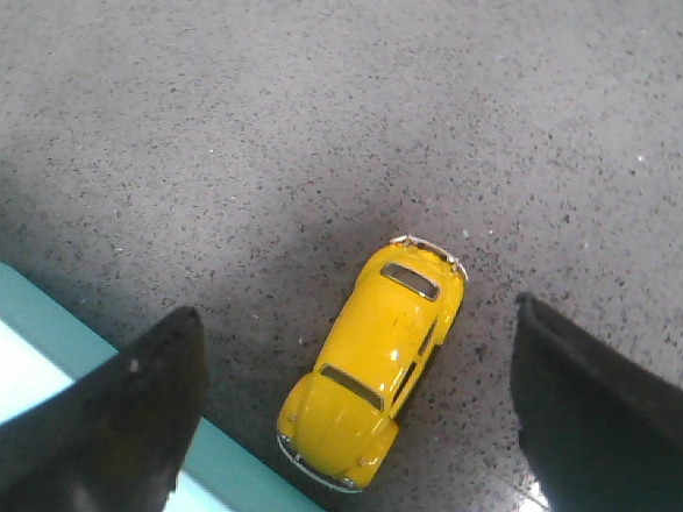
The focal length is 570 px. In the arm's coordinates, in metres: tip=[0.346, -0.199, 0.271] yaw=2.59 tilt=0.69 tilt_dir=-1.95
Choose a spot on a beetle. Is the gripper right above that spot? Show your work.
Beetle: at (376, 361)
Spot straight below the gripper: (383, 385)
Gap right in the picture ≈ -0.003 m
Gap up in the picture ≈ 0.009 m
Picture right, in the arm's axes = (cos(yaw), sin(yaw)) = (cos(2.59), sin(2.59)) = (-0.852, 0.524)
Picture up, in the arm's axes = (-sin(yaw), cos(yaw)) = (-0.524, -0.852)
Move = gap right × picture right + gap up × picture up = -0.003 × (-0.852, 0.524) + 0.009 × (-0.524, -0.852) = (-0.002, -0.009) m
Target = tip + move = (0.346, -0.199) + (-0.002, -0.009) = (0.344, -0.208) m
Length of the move = √((-0.002)² + (-0.009)²) = 0.009 m
Lined up (within 0.02 m)? 0.009 < 0.02, so yes
